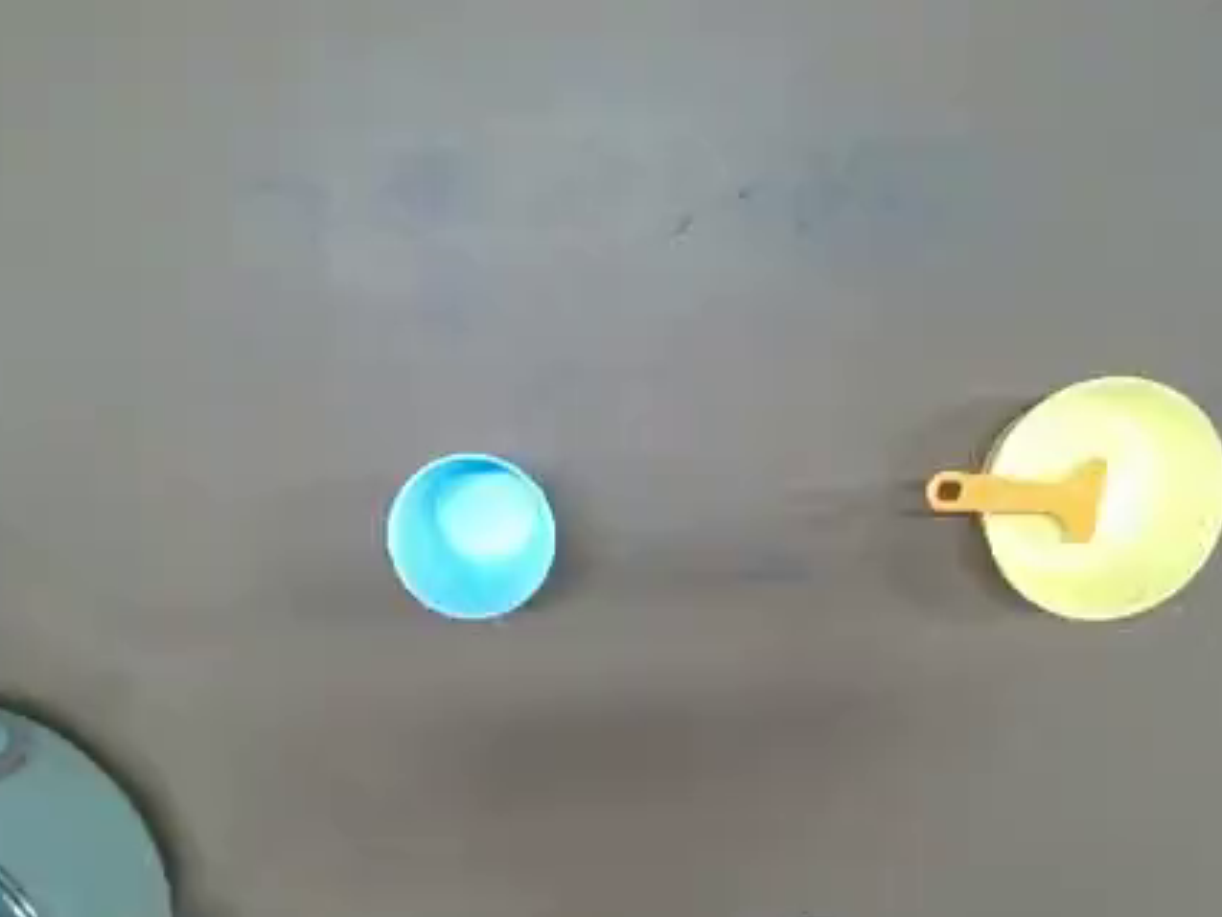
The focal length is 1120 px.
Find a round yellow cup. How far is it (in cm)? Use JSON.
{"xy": [1165, 504], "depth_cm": 56.0}
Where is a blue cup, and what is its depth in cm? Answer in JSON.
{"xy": [470, 524], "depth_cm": 57.9}
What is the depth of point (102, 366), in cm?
57.5
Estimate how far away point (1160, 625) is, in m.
0.596
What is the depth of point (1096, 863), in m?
0.627
